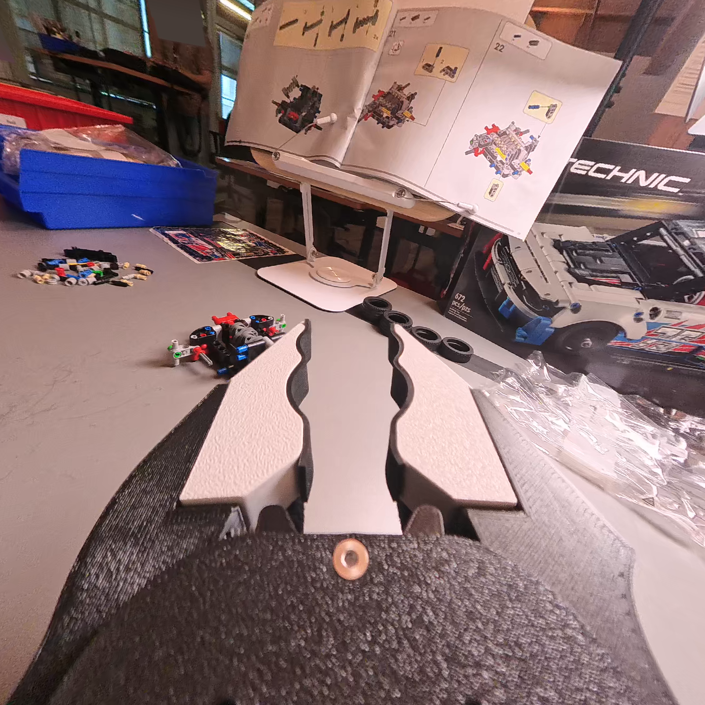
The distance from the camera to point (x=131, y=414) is 213 mm.
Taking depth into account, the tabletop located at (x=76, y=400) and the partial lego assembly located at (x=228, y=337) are 121 mm apart.
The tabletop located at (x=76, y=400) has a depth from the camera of 212 mm.
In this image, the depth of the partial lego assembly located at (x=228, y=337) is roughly 292 mm.
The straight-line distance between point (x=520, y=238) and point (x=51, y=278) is 537 mm.
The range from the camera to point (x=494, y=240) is 415 mm.
